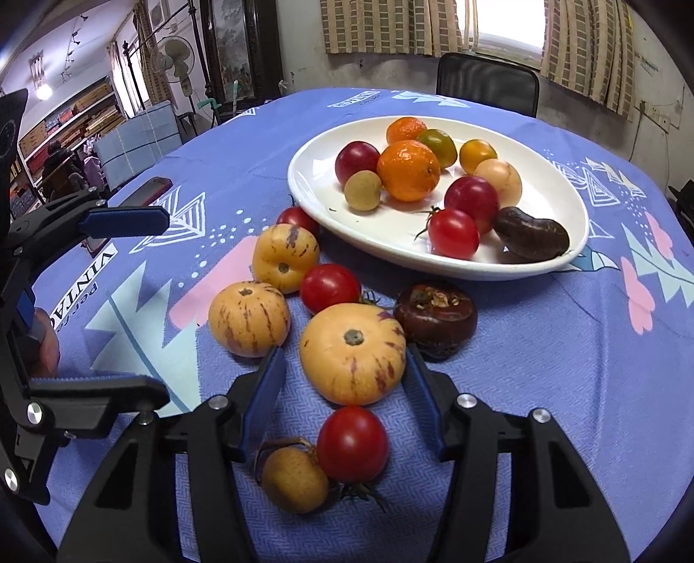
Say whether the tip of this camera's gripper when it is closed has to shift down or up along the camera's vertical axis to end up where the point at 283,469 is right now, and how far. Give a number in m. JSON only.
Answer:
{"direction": "down", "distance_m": 0.031}

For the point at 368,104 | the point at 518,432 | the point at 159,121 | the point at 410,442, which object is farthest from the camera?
the point at 159,121

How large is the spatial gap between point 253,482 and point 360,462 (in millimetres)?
53

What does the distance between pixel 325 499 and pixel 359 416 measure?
3.9 centimetres

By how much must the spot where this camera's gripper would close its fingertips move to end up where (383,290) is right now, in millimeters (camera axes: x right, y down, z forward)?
(22, -32, 23)

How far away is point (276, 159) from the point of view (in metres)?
0.289

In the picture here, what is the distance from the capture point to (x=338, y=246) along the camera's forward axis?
17.8 cm

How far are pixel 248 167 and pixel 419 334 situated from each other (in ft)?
0.904

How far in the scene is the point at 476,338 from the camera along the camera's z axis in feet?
0.410

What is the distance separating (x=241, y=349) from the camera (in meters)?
0.115

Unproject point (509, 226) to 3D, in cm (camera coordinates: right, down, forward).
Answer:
(9.3, -3.2, 12.7)

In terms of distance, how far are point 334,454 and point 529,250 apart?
13.6cm

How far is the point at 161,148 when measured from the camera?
80.9 centimetres

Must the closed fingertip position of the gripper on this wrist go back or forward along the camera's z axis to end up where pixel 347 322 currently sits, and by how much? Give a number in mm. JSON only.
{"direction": "back", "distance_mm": 21}

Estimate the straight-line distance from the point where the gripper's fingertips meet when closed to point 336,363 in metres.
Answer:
0.034

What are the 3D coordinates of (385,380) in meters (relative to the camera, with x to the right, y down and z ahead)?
(0.016, 0.037, 0.096)

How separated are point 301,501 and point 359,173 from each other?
0.192 m

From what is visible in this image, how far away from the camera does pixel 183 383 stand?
120mm

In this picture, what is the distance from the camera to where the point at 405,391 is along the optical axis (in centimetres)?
11.1

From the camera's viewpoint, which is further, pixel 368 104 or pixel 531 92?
pixel 531 92

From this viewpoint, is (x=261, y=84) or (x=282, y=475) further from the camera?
(x=261, y=84)

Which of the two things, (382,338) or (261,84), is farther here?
(261,84)

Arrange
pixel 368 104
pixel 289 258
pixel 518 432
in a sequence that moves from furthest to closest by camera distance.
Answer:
pixel 368 104 → pixel 289 258 → pixel 518 432

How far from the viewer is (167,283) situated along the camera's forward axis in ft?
0.571

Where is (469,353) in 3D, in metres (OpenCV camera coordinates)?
(0.063, 0.036, 0.121)

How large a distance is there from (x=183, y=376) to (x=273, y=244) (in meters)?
0.091

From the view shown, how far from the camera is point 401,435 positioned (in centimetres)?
10.1
